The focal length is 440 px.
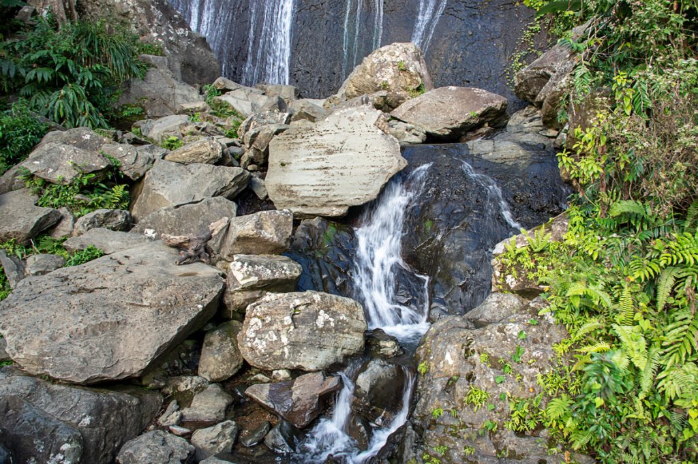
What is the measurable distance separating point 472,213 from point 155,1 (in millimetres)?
12169

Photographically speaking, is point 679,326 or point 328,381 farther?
point 328,381

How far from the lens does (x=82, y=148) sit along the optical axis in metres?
7.97

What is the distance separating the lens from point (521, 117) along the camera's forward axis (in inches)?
393

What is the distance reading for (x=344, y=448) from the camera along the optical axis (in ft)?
14.8

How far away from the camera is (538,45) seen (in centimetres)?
1180

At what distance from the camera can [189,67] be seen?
13438mm

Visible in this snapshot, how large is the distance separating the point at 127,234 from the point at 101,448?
11.1ft

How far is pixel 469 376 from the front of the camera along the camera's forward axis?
442cm

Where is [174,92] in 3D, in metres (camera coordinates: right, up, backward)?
(-4.58, 3.67, -11.55)

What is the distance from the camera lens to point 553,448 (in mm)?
3805

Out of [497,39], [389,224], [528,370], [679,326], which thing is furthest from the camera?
[497,39]

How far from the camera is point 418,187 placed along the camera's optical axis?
7.98 metres

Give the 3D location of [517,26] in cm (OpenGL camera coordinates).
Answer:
(469, 572, -1223)

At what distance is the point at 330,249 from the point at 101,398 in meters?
3.83

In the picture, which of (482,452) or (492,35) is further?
(492,35)

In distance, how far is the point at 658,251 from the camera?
3.93 m

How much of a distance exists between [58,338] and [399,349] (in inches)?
149

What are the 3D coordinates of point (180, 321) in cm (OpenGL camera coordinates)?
(-189, -101, -491)

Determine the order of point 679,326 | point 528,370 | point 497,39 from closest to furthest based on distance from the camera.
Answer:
point 679,326 < point 528,370 < point 497,39

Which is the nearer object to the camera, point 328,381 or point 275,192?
point 328,381

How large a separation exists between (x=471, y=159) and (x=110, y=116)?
27.3 feet

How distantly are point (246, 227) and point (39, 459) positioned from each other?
3.25 m
